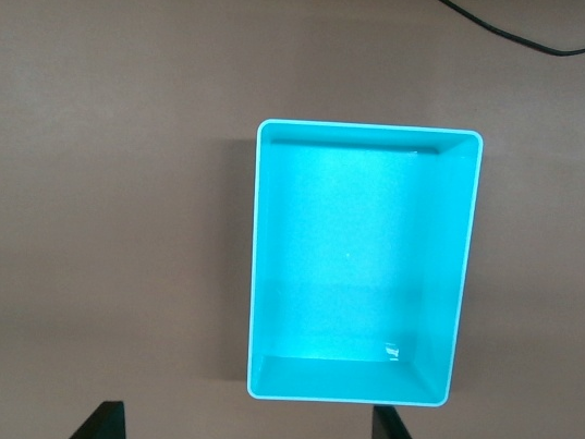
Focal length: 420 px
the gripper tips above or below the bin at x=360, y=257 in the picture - below
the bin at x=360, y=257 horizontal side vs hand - right
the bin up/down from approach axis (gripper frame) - up: 1.3 centimetres
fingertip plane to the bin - 41.6 centimetres
